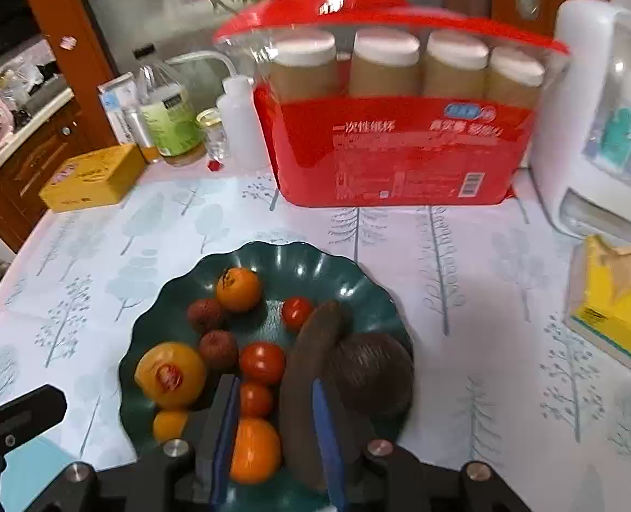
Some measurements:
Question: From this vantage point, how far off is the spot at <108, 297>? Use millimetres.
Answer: roughly 320 mm

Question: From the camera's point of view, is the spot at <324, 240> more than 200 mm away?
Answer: yes

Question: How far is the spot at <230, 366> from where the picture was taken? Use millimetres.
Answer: roughly 246 mm

